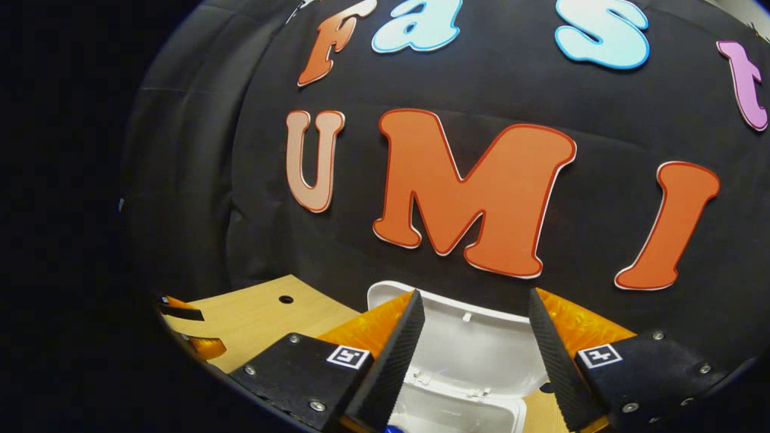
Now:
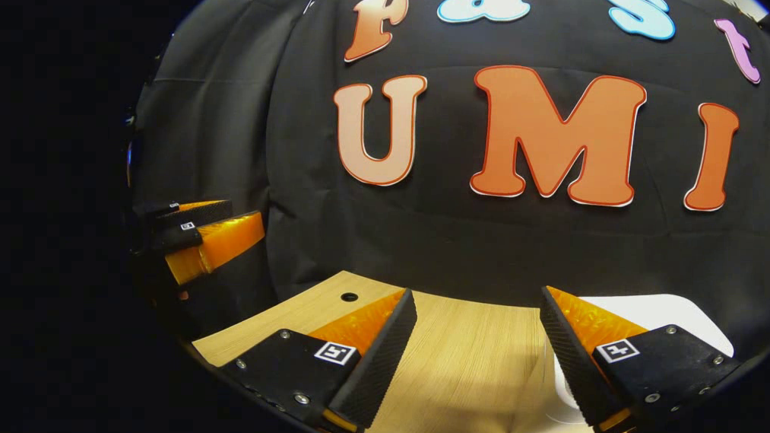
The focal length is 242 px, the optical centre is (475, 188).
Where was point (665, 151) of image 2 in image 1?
[595, 223]
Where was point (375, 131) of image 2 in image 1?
[309, 159]
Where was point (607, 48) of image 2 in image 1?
[538, 84]
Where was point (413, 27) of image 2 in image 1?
[351, 55]
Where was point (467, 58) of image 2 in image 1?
[386, 93]
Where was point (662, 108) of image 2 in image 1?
[601, 168]
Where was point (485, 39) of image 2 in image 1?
[404, 72]
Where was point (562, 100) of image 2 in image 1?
[464, 153]
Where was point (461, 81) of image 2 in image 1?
[373, 122]
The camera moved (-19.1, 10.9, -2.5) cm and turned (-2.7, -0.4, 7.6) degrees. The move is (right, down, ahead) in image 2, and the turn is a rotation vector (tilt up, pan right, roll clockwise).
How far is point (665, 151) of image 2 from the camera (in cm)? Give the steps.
Same point in image 1: (595, 223)
Lens distortion: too large to triangulate
Estimated depth ≈ 38.4 cm
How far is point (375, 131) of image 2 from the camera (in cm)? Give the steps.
Same point in image 1: (309, 159)
Lens distortion: too large to triangulate
Estimated depth ≈ 54.2 cm
